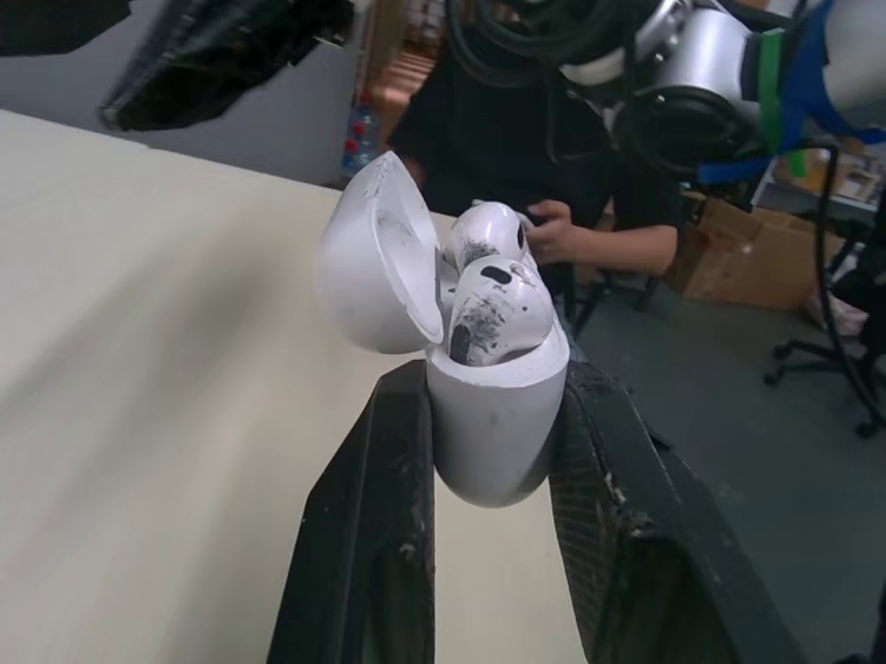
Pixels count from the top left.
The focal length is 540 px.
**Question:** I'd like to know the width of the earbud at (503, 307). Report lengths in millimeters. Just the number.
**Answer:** 13

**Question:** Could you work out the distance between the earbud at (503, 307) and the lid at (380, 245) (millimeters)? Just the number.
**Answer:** 18

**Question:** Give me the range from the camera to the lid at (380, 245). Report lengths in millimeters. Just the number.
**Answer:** 67

